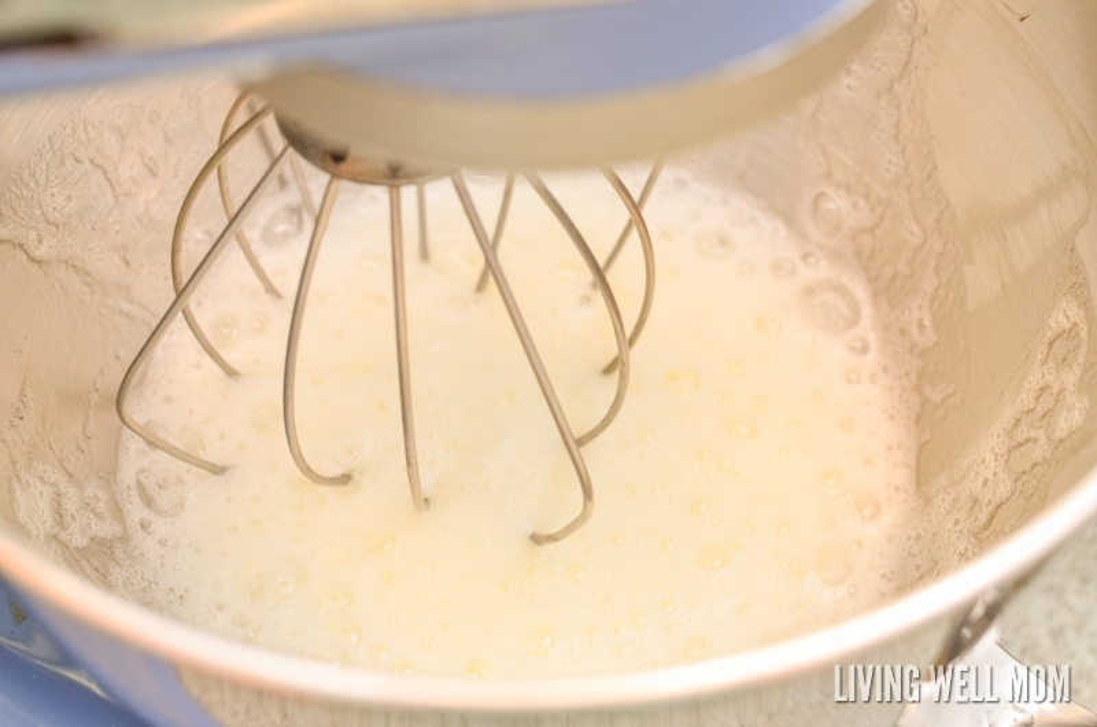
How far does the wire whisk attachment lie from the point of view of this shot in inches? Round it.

12 inches from the camera.

